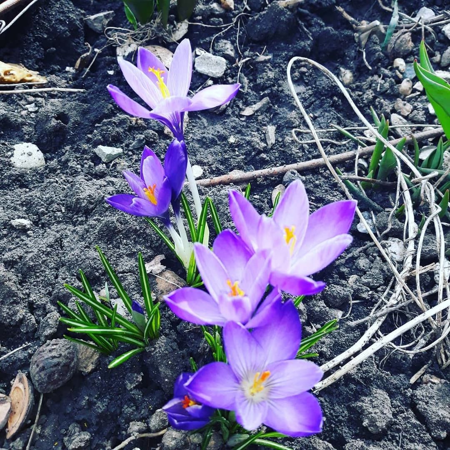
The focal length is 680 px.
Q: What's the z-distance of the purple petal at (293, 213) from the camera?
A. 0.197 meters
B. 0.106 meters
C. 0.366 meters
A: C
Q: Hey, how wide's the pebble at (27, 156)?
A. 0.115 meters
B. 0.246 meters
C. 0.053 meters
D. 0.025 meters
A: D
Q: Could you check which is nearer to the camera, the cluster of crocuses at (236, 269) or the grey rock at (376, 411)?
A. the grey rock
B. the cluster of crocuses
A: B
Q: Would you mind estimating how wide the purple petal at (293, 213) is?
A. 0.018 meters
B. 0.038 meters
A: A
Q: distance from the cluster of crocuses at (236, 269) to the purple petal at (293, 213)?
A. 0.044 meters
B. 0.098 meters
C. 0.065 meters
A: A
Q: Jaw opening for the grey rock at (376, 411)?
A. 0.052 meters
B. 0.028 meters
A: B
